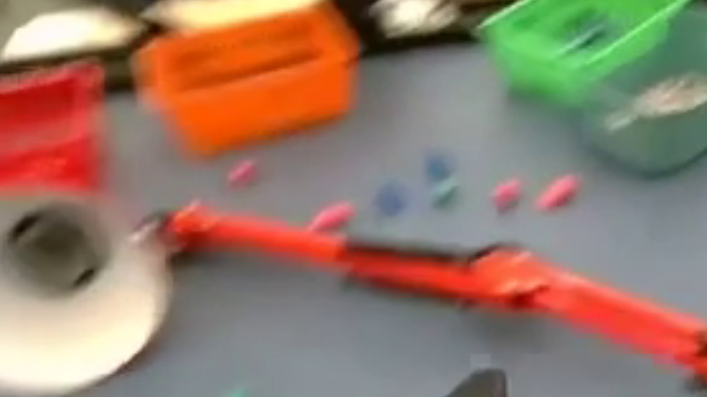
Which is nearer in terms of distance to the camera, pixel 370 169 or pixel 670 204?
pixel 670 204

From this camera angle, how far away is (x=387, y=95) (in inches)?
28.32

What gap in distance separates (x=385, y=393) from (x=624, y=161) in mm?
257

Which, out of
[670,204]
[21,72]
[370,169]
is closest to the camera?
[670,204]

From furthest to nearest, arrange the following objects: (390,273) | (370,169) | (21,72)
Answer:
(21,72)
(370,169)
(390,273)

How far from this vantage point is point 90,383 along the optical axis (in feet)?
1.670

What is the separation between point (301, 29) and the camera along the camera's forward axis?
752 mm

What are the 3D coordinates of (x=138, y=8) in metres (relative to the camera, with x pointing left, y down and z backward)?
(0.178, -0.161, -0.786)

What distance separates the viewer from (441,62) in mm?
755

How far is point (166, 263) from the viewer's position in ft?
1.926

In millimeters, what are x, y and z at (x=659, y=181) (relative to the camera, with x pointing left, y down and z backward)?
(-217, -13, -563)

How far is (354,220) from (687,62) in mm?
308

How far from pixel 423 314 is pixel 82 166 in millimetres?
289

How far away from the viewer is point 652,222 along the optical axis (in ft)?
1.737

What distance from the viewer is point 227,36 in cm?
74.5

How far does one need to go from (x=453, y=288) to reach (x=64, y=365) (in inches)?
9.06

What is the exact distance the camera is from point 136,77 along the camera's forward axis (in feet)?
2.614

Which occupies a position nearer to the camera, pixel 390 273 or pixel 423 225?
pixel 390 273

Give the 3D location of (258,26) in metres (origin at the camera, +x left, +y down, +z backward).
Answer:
(0.075, -0.143, -0.746)

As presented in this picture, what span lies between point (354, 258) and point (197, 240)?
0.394 ft

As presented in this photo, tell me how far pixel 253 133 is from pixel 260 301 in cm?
18.9

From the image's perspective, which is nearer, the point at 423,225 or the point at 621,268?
the point at 621,268

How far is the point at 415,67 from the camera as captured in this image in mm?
753
